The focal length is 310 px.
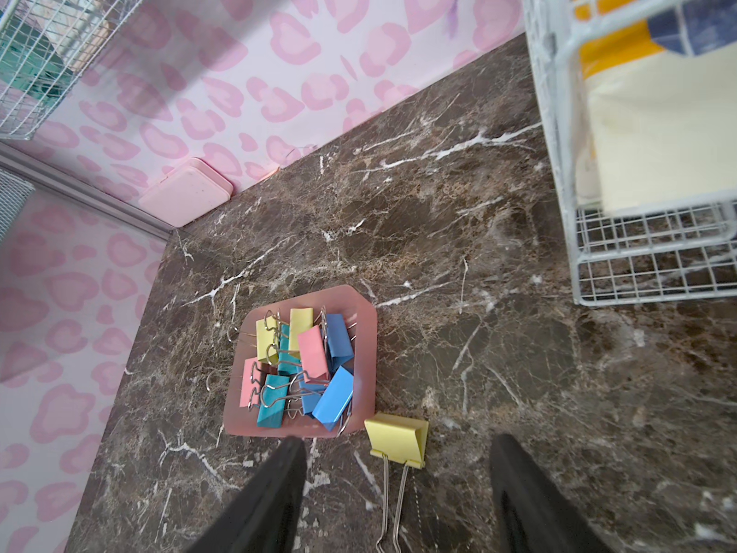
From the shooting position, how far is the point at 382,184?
0.401 meters

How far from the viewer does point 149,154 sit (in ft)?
1.971

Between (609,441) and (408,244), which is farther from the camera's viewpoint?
(408,244)

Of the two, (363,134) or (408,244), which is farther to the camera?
(363,134)

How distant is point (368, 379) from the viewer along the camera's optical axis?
0.960 feet

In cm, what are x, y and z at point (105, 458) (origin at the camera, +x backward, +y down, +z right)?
(-56.5, 29.1, -44.6)

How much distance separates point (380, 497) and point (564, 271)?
0.234 meters

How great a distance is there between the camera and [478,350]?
0.844 feet

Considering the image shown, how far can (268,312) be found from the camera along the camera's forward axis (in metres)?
0.382

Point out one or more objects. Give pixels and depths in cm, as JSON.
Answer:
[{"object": "table", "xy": [481, 382], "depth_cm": 24.7}, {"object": "yellow clip", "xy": [395, 444], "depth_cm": 25.7}, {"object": "storage box", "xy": [365, 335], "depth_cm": 30.3}]

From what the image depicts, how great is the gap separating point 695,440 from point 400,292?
238mm

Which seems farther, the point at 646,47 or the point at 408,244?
the point at 408,244

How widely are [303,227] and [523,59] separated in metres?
0.342

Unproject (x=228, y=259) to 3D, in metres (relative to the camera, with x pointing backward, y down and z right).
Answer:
(-0.567, -0.028, -0.244)

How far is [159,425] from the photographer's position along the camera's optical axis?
504 mm

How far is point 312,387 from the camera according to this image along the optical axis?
32.6 cm

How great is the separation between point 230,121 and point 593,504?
627 mm

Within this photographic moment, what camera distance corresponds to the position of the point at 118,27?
11.55 inches
